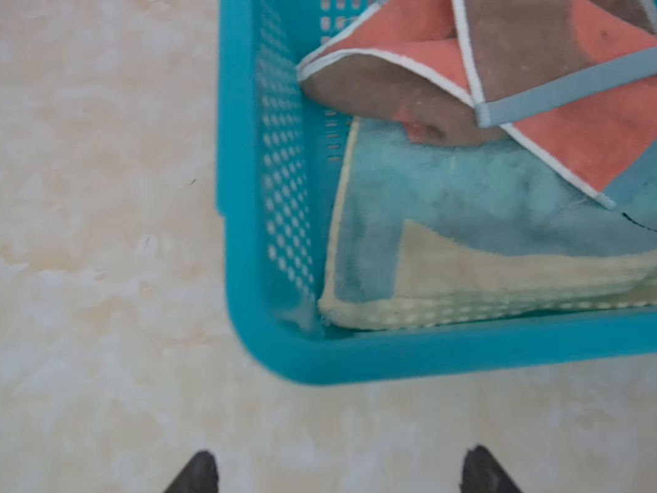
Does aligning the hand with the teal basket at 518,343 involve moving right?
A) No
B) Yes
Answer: B)
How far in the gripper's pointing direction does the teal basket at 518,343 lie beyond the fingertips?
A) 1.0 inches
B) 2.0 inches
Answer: B)
